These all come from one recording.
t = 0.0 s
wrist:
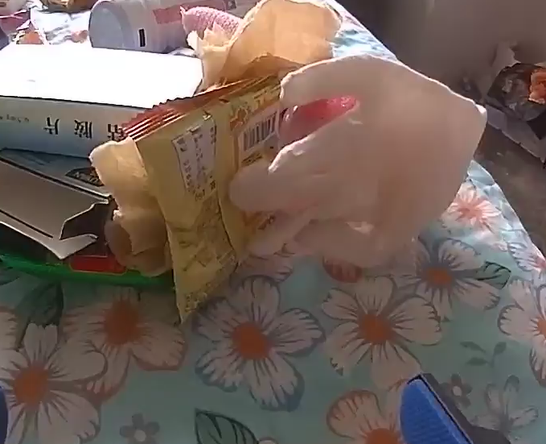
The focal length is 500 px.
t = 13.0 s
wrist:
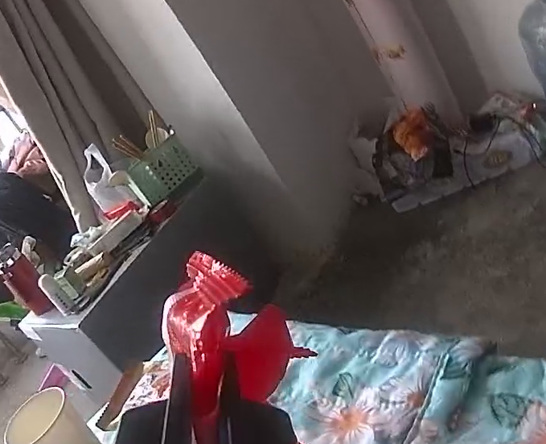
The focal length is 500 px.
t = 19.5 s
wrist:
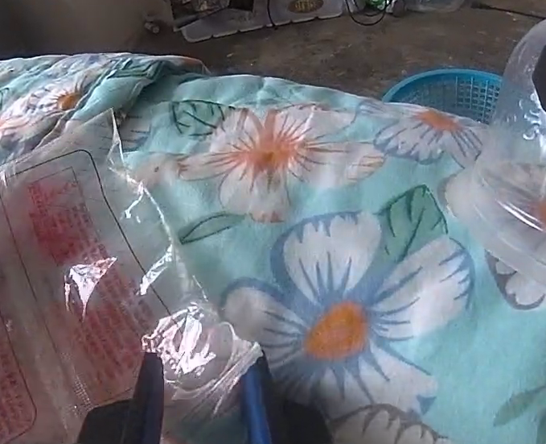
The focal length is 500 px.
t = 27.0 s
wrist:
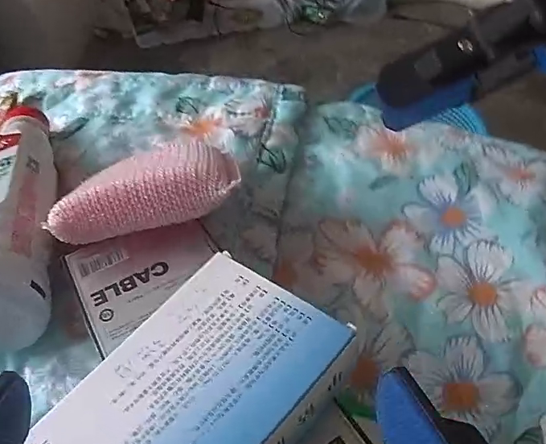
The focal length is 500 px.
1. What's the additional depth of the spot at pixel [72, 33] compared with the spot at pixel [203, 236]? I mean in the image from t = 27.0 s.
Roughly 109.1 centimeters
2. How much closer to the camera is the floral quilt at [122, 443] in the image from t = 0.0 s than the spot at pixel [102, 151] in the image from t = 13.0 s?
107.5 centimeters
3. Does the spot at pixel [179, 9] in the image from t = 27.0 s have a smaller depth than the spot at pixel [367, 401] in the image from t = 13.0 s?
No
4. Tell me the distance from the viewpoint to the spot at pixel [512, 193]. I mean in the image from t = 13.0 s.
Roughly 123.6 centimeters
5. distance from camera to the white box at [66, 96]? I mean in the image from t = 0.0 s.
Roughly 21.1 centimeters
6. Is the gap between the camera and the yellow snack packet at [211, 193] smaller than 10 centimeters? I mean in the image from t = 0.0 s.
No
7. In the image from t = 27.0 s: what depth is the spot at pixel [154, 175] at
Roughly 24.5 centimeters
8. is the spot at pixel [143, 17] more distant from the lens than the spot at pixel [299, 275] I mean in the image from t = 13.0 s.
No
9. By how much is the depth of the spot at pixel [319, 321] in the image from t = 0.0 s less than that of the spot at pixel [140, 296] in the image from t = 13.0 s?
84.5 centimeters
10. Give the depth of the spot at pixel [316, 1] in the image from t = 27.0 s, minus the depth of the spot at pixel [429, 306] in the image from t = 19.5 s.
134.0 centimeters
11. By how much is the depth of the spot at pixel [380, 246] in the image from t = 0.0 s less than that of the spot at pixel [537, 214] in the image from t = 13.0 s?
84.0 centimeters
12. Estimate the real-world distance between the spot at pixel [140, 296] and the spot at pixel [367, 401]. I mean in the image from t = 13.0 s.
Roughly 85.6 centimeters
